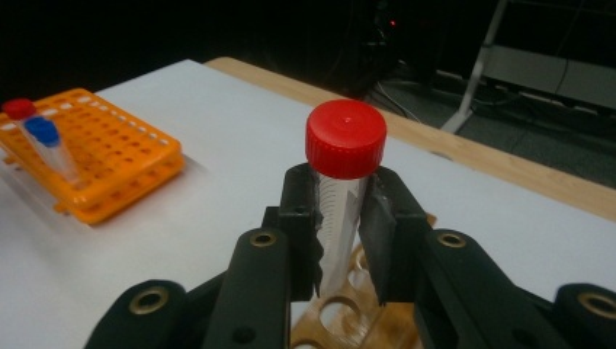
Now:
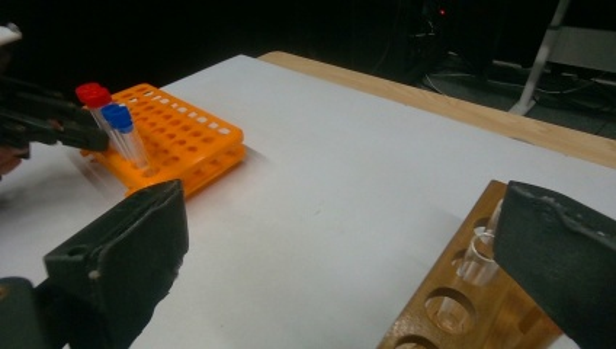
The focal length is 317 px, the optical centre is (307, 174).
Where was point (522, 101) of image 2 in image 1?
[461, 110]
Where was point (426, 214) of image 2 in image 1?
hidden
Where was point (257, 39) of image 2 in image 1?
[211, 40]
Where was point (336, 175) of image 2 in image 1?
[272, 186]
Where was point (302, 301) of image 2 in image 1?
hidden
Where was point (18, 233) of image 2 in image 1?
out of view
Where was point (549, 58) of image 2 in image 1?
[483, 73]
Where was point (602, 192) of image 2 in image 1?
[496, 203]
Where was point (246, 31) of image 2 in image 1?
[199, 30]
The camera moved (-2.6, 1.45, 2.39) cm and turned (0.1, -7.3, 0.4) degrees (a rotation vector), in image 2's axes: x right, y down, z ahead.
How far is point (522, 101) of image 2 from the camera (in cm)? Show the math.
Same point in image 1: (461, 110)
Lens distortion: small
With the camera's turn undone = (461, 110) rotated by (-0.1, 7.3, -0.4) degrees = (514, 105)
Parallax in x = 514 − 522 = -8 px, too small to triangulate
Depth by eye ≈ 150.0 cm
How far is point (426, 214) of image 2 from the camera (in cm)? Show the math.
Same point in image 1: hidden, so can't triangulate
Depth by eye ≈ 30.4 cm
